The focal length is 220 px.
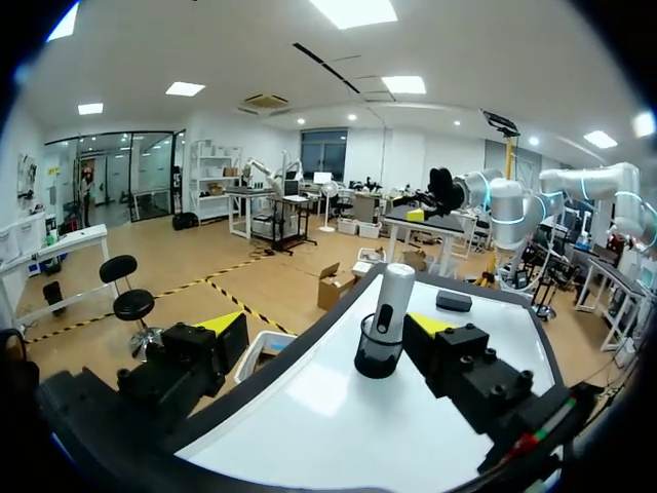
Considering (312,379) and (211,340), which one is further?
(312,379)

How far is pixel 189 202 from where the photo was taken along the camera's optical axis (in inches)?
172.56

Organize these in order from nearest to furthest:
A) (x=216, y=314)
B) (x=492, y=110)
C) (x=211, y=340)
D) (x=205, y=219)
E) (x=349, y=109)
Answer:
1. (x=211, y=340)
2. (x=216, y=314)
3. (x=492, y=110)
4. (x=349, y=109)
5. (x=205, y=219)

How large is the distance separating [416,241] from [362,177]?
8.139 ft

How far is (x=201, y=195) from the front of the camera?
427.5 cm

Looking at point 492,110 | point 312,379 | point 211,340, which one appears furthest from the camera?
point 492,110

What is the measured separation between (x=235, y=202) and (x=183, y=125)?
2.666m

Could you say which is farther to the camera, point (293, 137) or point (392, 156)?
point (293, 137)

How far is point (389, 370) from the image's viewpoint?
321mm

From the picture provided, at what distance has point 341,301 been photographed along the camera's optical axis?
22.79 inches

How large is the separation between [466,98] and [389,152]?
2.838m

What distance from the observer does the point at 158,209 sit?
4611 millimetres

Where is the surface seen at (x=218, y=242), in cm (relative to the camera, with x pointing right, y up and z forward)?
(-177.3, -5.4, 319.1)

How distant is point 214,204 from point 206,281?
3074 mm

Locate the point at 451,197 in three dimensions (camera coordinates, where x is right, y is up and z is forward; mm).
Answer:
(306, 104, 472)

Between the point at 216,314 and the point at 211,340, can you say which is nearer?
the point at 211,340

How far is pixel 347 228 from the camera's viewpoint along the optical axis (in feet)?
13.567

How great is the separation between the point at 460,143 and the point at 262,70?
434.3 cm

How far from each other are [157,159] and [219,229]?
127.71 inches

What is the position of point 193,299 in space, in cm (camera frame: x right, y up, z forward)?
(-125.0, -55.6, 168.4)

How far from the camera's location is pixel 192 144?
399.1 cm

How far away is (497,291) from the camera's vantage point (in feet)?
2.040

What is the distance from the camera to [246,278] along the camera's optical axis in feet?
7.140
